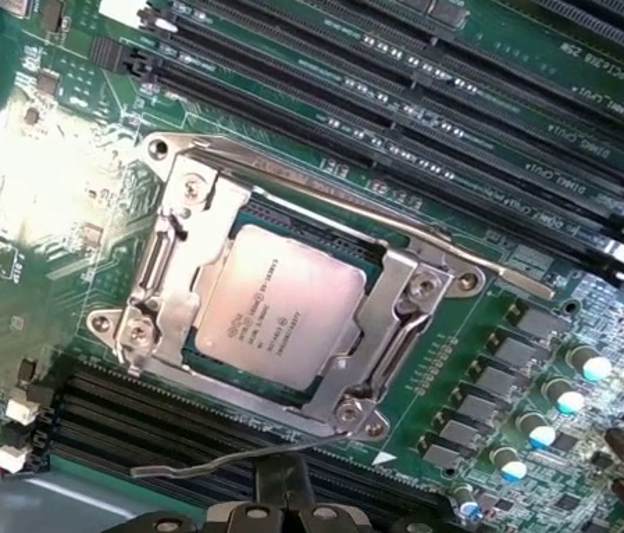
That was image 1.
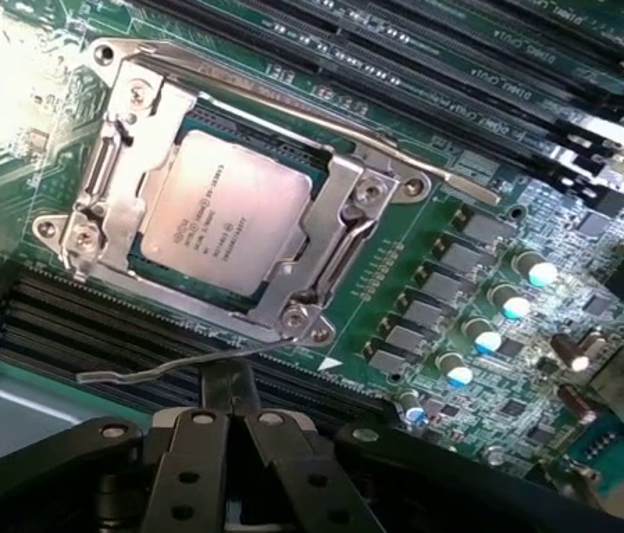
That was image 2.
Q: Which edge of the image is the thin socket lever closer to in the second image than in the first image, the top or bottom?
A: top
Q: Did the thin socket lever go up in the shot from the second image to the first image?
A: no
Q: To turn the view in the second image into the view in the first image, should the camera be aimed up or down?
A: up
